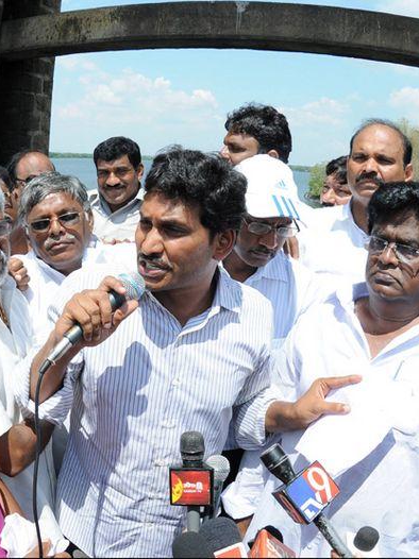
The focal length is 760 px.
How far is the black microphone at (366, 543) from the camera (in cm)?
148.0
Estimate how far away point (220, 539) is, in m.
1.694
